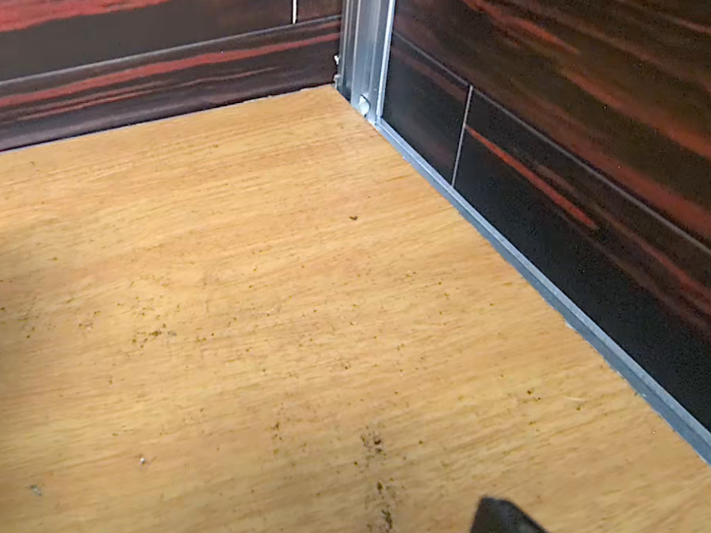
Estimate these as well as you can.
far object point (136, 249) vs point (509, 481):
point (136, 249)
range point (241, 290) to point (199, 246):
44 millimeters
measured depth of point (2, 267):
274 millimeters
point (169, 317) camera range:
264 millimeters
